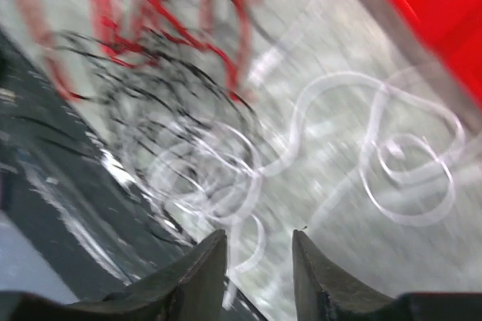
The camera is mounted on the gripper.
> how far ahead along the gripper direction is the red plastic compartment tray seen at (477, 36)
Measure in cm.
Close to 3.9 cm.
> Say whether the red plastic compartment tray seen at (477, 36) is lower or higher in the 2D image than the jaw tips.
In the 2D image, the red plastic compartment tray seen at (477, 36) appears higher than the jaw tips.
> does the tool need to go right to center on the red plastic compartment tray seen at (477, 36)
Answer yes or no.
Yes
